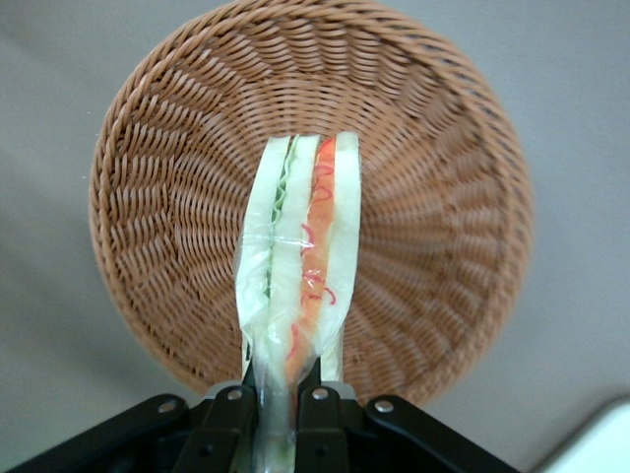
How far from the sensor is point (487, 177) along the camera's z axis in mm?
236

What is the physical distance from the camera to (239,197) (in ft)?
0.953

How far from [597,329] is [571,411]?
0.250 feet

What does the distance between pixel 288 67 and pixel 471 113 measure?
4.93 inches

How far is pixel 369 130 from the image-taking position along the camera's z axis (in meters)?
0.266

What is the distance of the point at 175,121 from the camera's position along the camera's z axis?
0.886 feet

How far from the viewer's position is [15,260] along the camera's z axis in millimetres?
348

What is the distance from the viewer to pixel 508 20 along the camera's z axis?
25.2cm

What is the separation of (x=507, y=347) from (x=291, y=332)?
0.814ft

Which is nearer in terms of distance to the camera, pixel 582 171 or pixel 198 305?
pixel 582 171

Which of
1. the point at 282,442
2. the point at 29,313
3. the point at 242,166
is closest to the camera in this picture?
the point at 282,442

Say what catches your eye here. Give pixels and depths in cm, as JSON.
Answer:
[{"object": "sandwich", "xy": [301, 256], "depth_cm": 14.7}]

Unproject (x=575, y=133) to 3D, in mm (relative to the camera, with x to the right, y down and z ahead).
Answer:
(180, -75, 264)

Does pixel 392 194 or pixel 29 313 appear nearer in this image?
pixel 392 194

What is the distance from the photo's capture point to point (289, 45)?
0.241 m

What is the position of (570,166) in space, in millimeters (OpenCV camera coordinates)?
(180, -54, 270)

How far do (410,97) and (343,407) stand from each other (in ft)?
0.658

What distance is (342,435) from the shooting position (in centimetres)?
9.1
